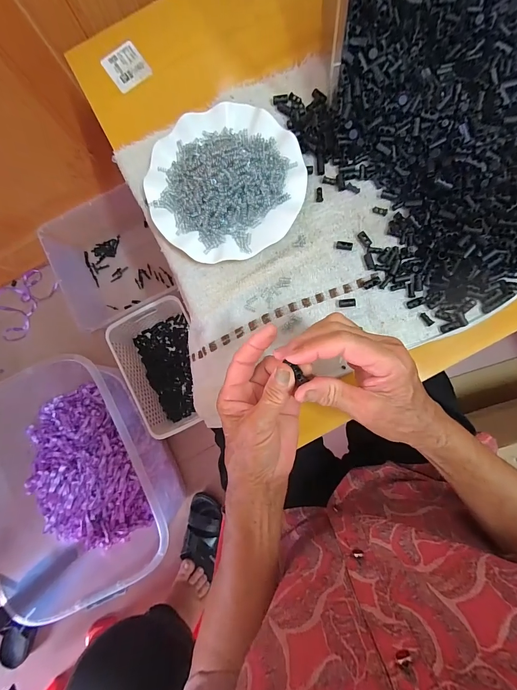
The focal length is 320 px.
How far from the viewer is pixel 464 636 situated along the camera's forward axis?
0.712 feet

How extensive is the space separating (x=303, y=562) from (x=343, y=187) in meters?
0.401

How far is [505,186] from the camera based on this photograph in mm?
330

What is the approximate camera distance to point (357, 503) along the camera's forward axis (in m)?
0.373

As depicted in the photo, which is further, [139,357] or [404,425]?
[139,357]

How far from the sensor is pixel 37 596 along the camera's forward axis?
0.667 metres

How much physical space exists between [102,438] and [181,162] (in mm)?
669

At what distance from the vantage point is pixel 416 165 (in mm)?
353

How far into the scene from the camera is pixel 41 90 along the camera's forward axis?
0.518m

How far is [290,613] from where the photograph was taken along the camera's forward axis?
246 mm

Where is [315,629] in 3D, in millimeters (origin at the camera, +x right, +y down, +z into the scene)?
(43, 213, 237)

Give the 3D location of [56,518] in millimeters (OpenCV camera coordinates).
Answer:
(-467, 400, 730)

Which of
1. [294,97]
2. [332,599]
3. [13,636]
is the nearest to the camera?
[332,599]

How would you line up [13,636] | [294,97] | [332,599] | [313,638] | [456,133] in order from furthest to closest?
[13,636] > [294,97] > [456,133] > [332,599] > [313,638]

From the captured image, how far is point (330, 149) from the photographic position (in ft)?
1.209

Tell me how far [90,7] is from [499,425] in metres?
0.968

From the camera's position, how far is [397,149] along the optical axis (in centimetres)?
35.9

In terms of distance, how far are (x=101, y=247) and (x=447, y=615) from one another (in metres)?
1.012

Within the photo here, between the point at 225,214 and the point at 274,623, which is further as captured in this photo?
the point at 225,214

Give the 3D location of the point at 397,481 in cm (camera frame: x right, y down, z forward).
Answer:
(17.0, 16.7, 38.6)

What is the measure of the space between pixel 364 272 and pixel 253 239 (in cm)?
13.5

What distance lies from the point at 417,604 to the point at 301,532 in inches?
5.80

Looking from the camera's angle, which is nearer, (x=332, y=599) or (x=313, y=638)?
(x=313, y=638)
